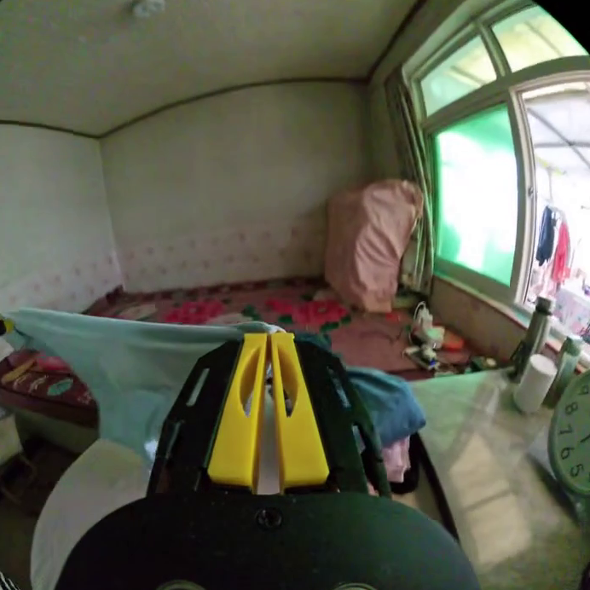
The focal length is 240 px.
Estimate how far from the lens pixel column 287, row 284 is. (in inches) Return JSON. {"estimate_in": 82.9}
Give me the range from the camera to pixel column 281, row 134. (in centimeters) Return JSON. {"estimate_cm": 189.4}
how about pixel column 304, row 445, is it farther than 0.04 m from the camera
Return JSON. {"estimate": true}
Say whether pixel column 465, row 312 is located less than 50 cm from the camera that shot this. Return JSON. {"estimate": false}
